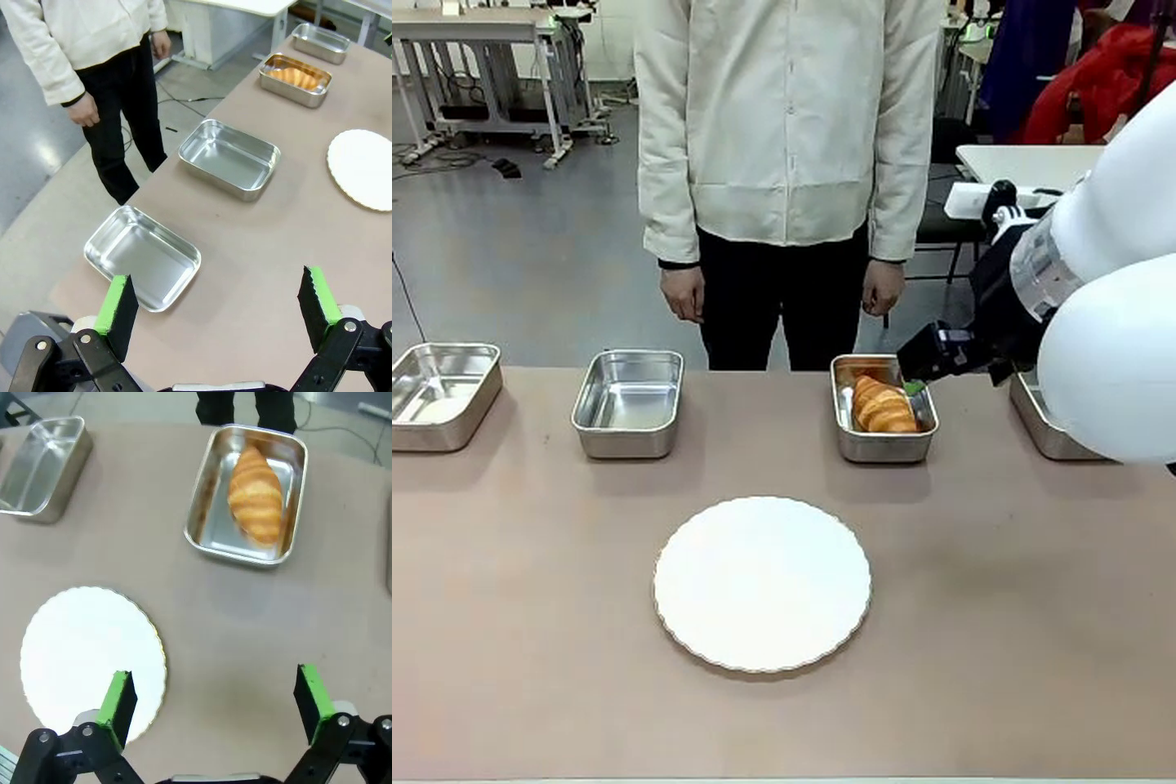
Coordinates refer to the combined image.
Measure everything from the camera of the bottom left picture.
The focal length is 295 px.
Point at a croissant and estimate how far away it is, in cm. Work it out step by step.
Location: (256, 494)
Opposite edges: (228, 491), (282, 494)
Size in the image = √((282 − 228)² + (494 − 491)²) = 54 px
True size ≈ 6.7 cm
Distance from the camera = focal length × true size / size in the image = 295 × 6.7 / 54 = 36.6 cm
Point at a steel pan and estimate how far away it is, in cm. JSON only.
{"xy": [204, 515], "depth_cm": 37.6}
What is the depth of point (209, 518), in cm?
38.1
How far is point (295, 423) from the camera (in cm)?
97.2
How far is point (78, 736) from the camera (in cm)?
9.5
